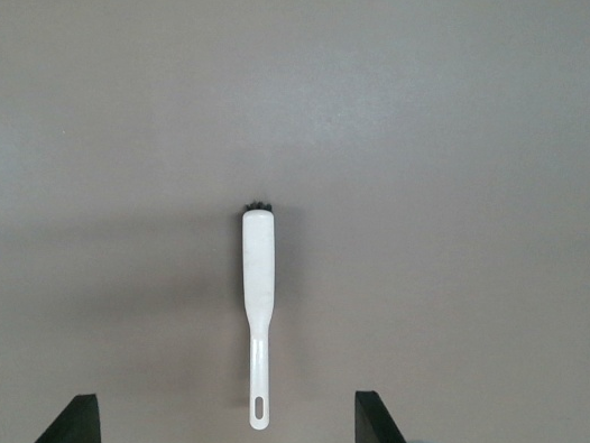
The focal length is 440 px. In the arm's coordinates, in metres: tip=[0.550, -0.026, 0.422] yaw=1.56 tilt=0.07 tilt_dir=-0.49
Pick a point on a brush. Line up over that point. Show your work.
Brush: at (259, 246)
Going straight down, the gripper lands at: (254, 235)
Error right in the image ≈ 0.006 m
Error up in the image ≈ -0.014 m
Image right, in the arm's axes = (cos(yaw), sin(yaw)) = (cos(1.56), sin(1.56)) = (0.011, 1.000)
Image up, in the arm's axes = (-sin(yaw), cos(yaw)) = (-1.000, 0.011)
Move = error right × image right + error up × image up = 0.006 × (0.011, 1.000) + (-0.014) × (-1.000, 0.011) = (0.014, 0.006) m
Goal = tip + move = (0.550, -0.026) + (0.014, 0.006) = (0.564, -0.020) m
Length of the move = √(0.014² + 0.006²) = 0.015 m
Lined up to begin with (within 0.02 m)? 0.015 < 0.02, so yes
